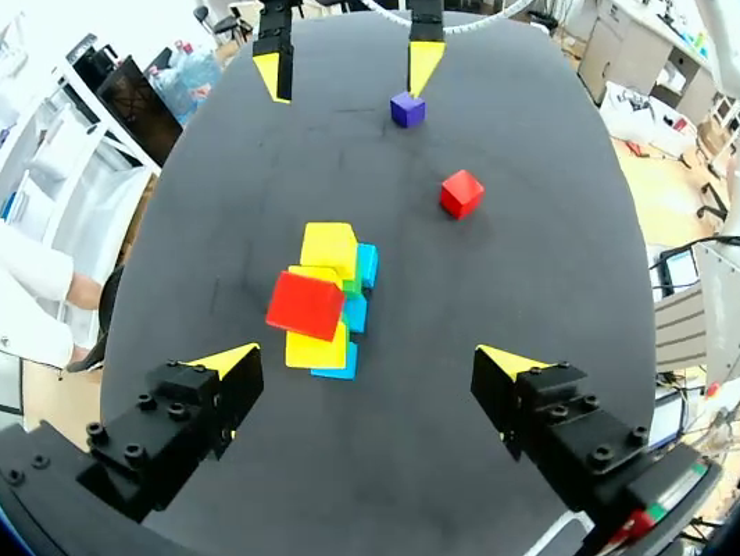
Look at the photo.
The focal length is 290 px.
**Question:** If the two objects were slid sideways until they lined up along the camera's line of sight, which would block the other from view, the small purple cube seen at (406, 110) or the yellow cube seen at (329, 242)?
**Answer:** The yellow cube.

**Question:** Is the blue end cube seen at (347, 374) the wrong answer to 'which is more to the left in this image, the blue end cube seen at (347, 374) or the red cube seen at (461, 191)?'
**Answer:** No.

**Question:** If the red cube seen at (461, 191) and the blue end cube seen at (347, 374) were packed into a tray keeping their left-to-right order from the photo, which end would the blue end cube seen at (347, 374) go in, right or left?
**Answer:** Left.

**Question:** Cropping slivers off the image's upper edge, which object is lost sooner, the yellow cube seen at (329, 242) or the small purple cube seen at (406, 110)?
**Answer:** The small purple cube.

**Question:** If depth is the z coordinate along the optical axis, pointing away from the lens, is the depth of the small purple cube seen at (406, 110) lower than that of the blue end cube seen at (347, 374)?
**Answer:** No.

